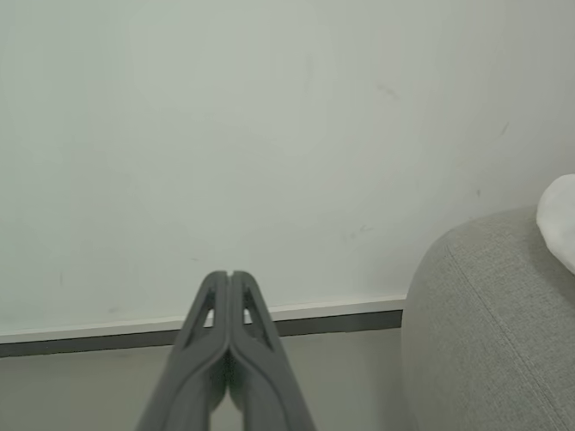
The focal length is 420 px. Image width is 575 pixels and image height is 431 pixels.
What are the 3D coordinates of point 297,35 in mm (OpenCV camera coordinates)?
(11, -241, 596)

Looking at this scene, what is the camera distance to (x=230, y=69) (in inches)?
24.16

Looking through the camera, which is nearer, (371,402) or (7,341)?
(371,402)

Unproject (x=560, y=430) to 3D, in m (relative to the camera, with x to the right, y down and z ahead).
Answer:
(0.158, 0.124, 0.246)

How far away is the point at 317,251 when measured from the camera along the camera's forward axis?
73.8 cm

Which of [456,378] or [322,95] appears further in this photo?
[322,95]

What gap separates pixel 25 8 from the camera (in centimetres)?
57.4

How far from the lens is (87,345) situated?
0.833 meters

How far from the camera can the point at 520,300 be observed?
13.05 inches

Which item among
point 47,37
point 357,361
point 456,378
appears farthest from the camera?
point 357,361

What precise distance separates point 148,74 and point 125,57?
0.038 meters

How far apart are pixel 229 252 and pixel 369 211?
0.248 meters

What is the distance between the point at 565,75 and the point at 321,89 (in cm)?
32.3

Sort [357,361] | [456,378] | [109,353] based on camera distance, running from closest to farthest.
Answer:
[456,378] → [357,361] → [109,353]

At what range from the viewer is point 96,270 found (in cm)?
75.9

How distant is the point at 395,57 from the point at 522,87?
0.177 m

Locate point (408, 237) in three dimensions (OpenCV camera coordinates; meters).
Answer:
(0.198, 0.038, 0.725)

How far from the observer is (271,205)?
0.701m

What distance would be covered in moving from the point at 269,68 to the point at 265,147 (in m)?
0.112

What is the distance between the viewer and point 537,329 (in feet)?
0.999

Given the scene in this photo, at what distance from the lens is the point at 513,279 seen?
0.352m

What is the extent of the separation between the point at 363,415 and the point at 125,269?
0.485m

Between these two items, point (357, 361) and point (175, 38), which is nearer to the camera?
point (175, 38)
